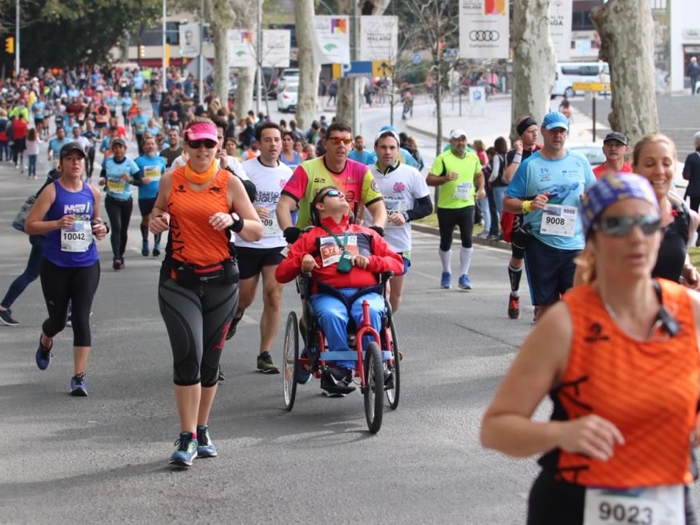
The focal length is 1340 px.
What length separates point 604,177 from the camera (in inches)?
137

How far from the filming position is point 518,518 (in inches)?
256

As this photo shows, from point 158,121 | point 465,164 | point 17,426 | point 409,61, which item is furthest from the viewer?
point 158,121

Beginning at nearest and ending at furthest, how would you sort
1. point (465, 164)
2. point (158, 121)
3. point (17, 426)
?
1. point (17, 426)
2. point (465, 164)
3. point (158, 121)

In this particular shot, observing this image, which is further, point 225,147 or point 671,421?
point 225,147

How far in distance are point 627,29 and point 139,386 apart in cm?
1273

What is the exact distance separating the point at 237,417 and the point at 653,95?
13871 millimetres

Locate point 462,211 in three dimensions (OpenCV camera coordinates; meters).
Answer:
(1.36, -0.62, 16.28)

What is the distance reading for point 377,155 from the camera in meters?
12.6

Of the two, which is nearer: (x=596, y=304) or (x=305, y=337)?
(x=596, y=304)

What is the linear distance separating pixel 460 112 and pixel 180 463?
184 feet

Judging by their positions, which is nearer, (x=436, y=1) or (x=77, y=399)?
(x=77, y=399)

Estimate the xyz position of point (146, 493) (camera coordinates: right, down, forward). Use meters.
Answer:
(-1.08, 1.22, 7.08)

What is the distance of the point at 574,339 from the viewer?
3340 millimetres

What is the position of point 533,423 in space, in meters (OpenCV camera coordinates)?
(0.46, 0.41, 3.37)

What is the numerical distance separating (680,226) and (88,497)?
3.46m

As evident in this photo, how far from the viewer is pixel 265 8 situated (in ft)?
260

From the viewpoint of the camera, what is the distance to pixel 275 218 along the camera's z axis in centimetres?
1079

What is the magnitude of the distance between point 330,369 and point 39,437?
192 cm

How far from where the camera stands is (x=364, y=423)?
28.7 ft

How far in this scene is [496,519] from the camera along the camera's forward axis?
649 cm

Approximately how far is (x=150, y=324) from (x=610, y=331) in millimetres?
10664

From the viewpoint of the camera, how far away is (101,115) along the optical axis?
171 feet
